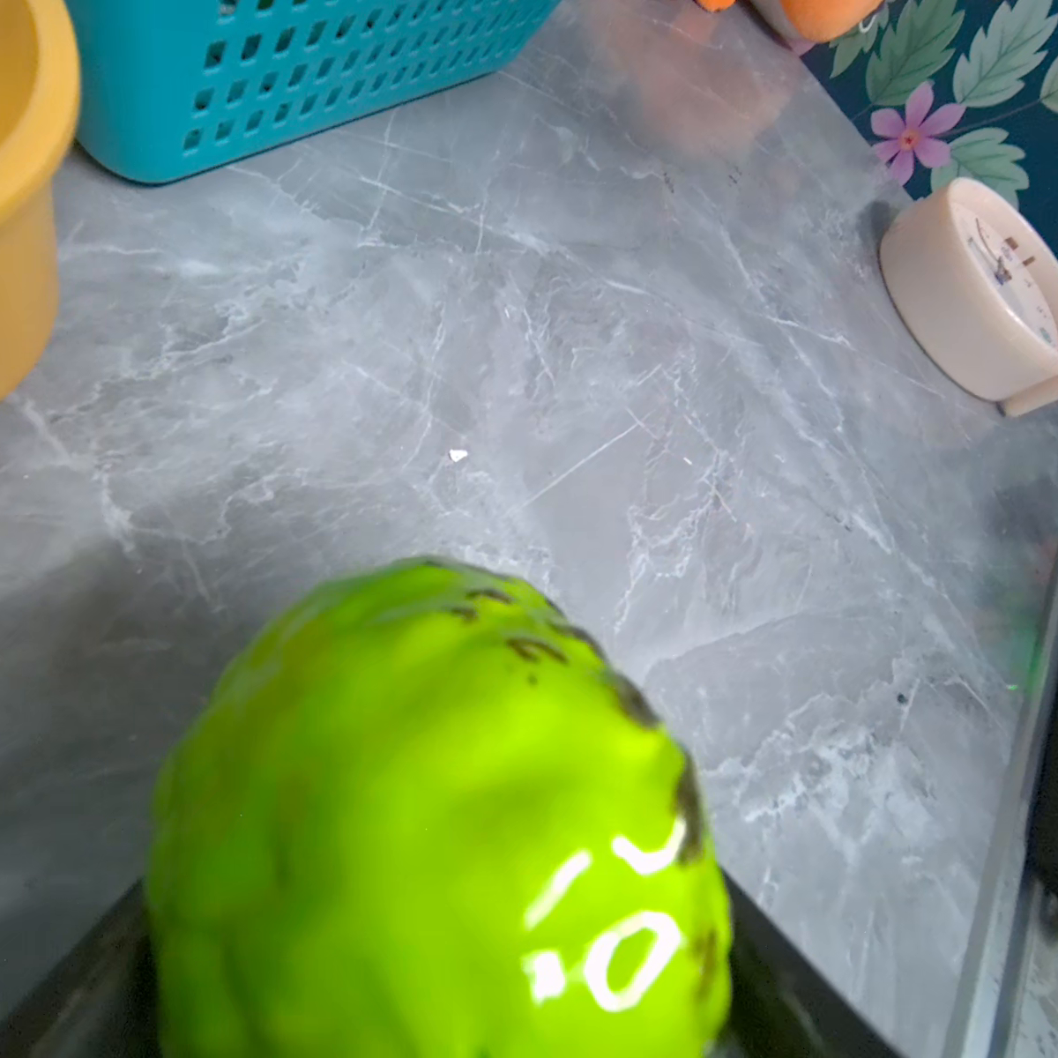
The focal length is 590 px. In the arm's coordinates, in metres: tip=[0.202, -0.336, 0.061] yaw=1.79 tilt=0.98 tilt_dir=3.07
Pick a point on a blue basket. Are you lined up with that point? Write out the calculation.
Blue basket: at (205, 78)
Going straight down, the gripper lands at: (446, 867)
Gap right in the image ≈ -0.064 m
Gap up in the image ≈ 0.168 m
Image right, in the arm's axes = (cos(yaw), sin(yaw)) = (cos(1.79), sin(1.79)) = (-0.217, 0.976)
Image up, in the arm's axes = (-sin(yaw), cos(yaw)) = (-0.976, -0.217)
Move = gap right × image right + gap up × image up = -0.064 × (-0.217, 0.976) + 0.168 × (-0.976, -0.217) = (-0.150, -0.099) m
Goal = tip + move = (0.202, -0.336) + (-0.150, -0.099) = (0.052, -0.435) m
Distance to move = √((-0.150)² + (-0.099)²) = 0.180 m
Lined up (within 0.02 m)? 0.180 ≥ 0.02, so no
